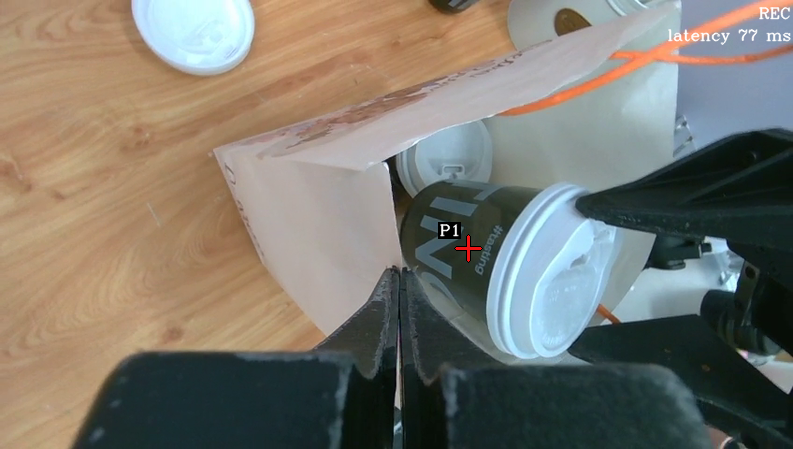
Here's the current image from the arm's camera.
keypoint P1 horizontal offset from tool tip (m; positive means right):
0.032
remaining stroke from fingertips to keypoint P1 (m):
0.033
